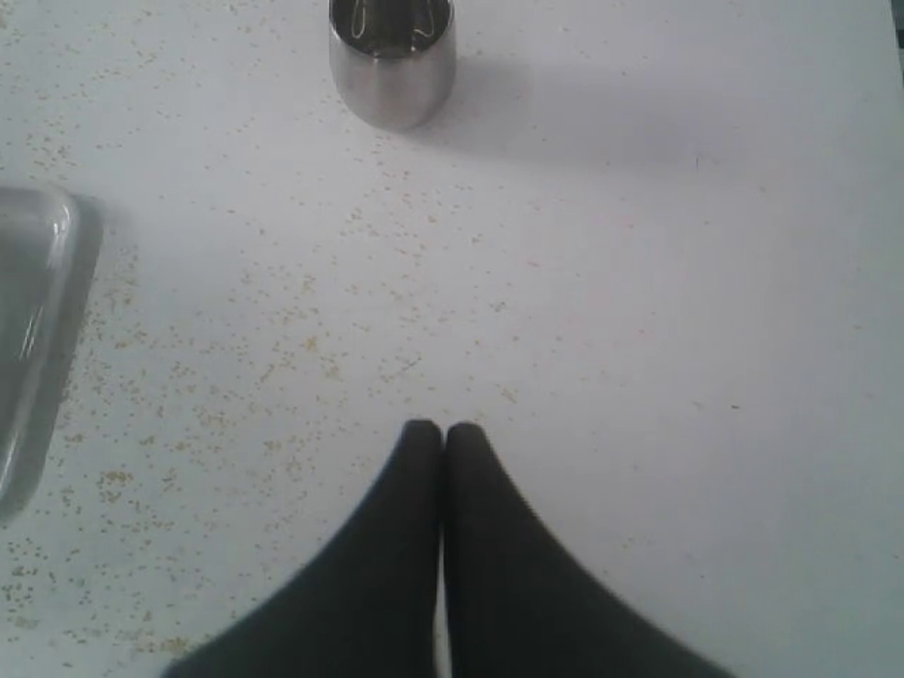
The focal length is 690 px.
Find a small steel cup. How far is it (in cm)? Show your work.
Pixel: (390, 38)
Edges: (331, 65), (455, 65)
Apparent size = 455 - 331 = 124 px
Actual size ≈ 7.4 cm
Depth = focal length * actual size / apparent size = 690 * 7.4 / 124 = 41.2 cm
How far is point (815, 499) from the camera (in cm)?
38.3
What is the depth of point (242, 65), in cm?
47.1
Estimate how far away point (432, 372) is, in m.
0.402
